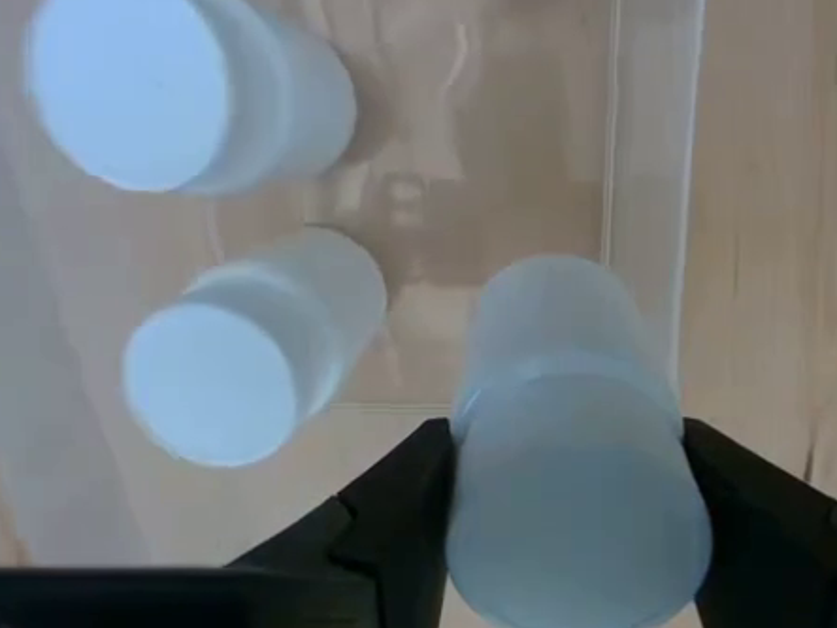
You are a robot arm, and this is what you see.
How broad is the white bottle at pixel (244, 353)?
around 1.4 inches
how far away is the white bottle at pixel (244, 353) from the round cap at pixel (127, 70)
around 1.9 inches
